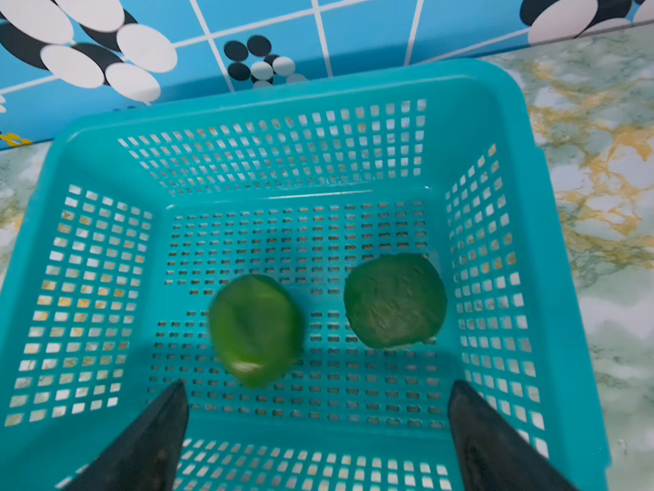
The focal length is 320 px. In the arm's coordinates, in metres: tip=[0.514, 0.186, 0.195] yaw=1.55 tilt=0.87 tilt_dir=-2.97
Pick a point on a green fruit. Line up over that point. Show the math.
Green fruit: at (255, 316)
Spot straight below the gripper: (358, 374)
Gap right in the image ~ -0.069 m
Gap up in the image ~ 0.038 m
Image right, in the arm's axes = (cos(yaw), sin(yaw)) = (cos(1.55), sin(1.55)) = (0.021, 1.000)
Image up, in the arm's axes = (-sin(yaw), cos(yaw)) = (-1.000, 0.021)
Move = gap right * image right + gap up * image up = -0.069 * (0.021, 1.000) + 0.038 * (-1.000, 0.021) = (-0.039, -0.068) m
Goal = tip + move = (0.514, 0.186) + (-0.039, -0.068) = (0.475, 0.118) m
Distance to move = sqrt((-0.039)**2 + (-0.068)**2) = 0.078 m
Lined up before the move (within 0.02 m)? 0.078 >= 0.02, so no
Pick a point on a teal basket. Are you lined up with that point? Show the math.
Teal basket: at (287, 182)
Spot straight below the gripper: (358, 374)
Gap right in the image ~ -0.057 m
Gap up in the image ~ 0.155 m
Image right, in the arm's axes = (cos(yaw), sin(yaw)) = (cos(1.55), sin(1.55)) = (0.021, 1.000)
Image up, in the arm's axes = (-sin(yaw), cos(yaw)) = (-1.000, 0.021)
Move = gap right * image right + gap up * image up = -0.057 * (0.021, 1.000) + 0.155 * (-1.000, 0.021) = (-0.156, -0.054) m
Goal = tip + move = (0.514, 0.186) + (-0.156, -0.054) = (0.358, 0.132) m
Distance to move = sqrt((-0.156)**2 + (-0.054)**2) = 0.165 m
Lined up (within 0.02 m)? 0.165 >= 0.02, so no
